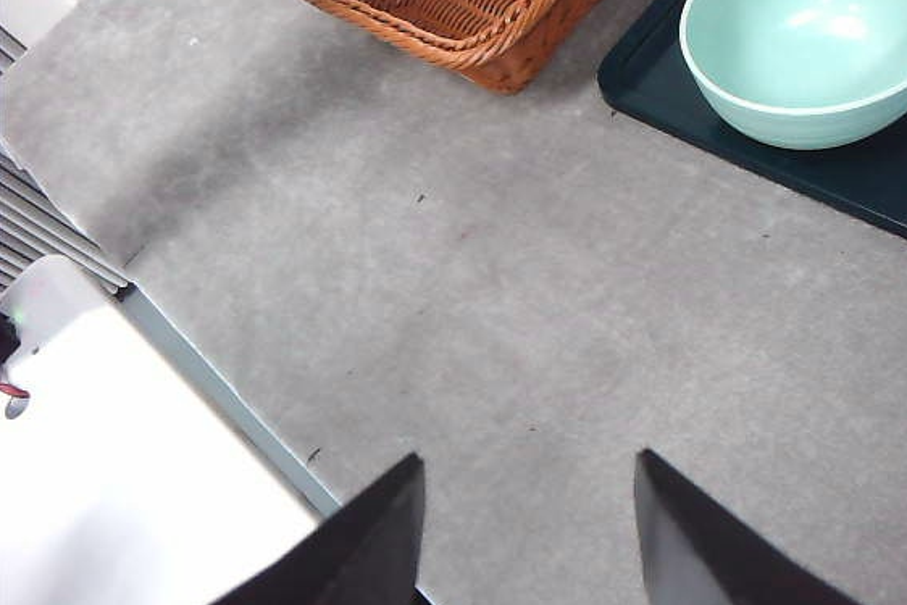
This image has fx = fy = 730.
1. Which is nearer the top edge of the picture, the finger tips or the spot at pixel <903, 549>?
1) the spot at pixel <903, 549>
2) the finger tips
2)
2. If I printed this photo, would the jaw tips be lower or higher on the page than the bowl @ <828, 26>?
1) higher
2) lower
2)
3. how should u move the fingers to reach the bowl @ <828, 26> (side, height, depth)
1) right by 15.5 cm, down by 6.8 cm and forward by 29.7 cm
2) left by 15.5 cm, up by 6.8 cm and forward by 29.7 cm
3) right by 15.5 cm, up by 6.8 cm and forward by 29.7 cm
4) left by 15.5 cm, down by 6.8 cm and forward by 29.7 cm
3)
